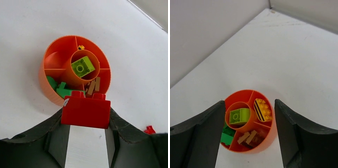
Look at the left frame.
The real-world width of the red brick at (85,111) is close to 2 cm.
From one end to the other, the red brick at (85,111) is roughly 3 cm.
